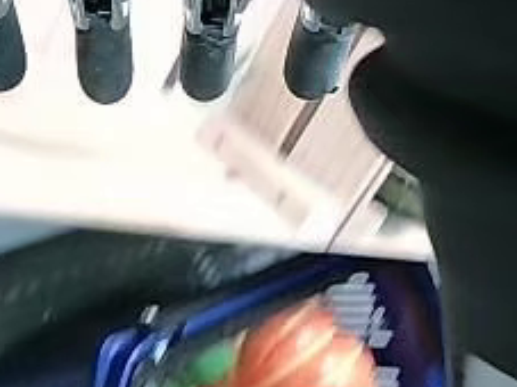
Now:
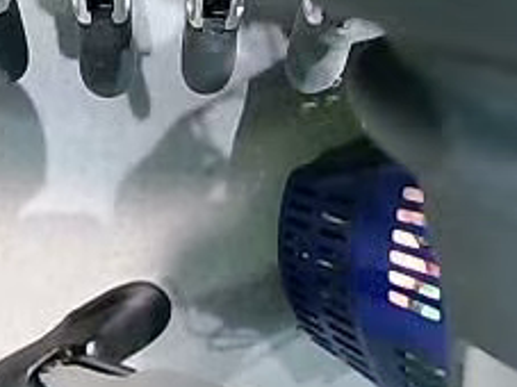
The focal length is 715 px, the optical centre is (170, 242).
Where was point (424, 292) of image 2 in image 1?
out of view
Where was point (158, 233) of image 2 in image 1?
out of view
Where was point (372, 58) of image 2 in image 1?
on the gripper
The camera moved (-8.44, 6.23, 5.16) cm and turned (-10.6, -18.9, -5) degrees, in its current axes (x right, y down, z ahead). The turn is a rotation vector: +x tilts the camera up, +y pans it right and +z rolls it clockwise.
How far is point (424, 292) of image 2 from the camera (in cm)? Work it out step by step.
Match in image 1: out of view, so can't triangulate
Estimated depth ≈ 53.7 cm
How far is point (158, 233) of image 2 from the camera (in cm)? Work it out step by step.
Match in image 1: out of view, so can't triangulate
Estimated depth ≈ 75.7 cm
